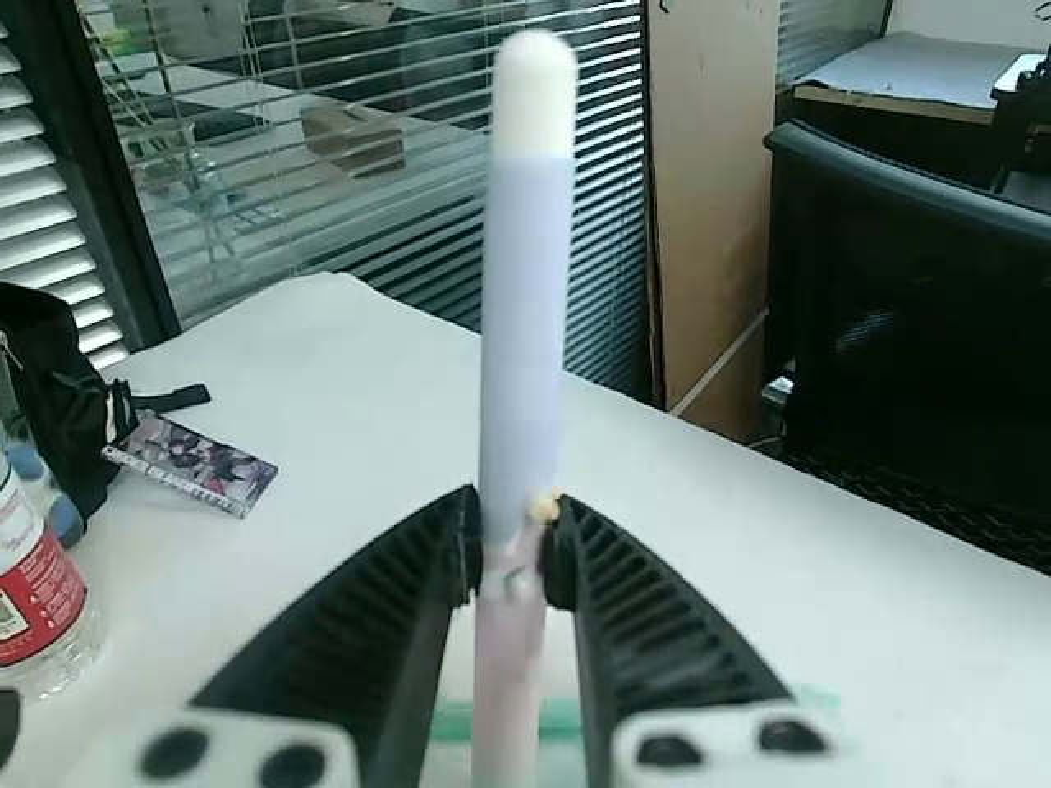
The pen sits 117 millimeters from the camera.
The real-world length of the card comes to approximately 94 millimeters.
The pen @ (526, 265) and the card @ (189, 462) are 451 millimeters apart.
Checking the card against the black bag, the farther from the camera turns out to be the card.
